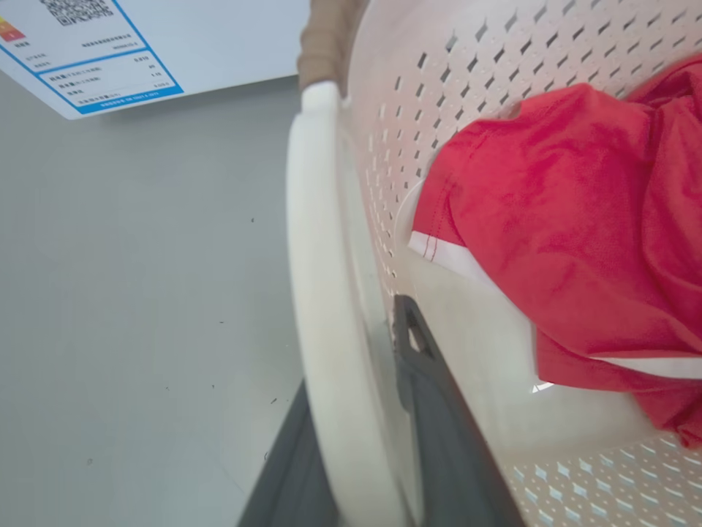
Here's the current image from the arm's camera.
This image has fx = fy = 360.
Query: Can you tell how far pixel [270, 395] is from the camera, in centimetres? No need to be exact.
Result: That's 22 cm.
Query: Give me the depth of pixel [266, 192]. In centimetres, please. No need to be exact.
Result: Estimated at 25 cm.
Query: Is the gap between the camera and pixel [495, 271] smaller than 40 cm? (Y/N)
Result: Y
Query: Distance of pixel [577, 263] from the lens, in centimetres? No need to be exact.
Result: Depth: 17 cm.
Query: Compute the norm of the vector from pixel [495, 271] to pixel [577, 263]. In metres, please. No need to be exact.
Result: It's about 0.04 m.
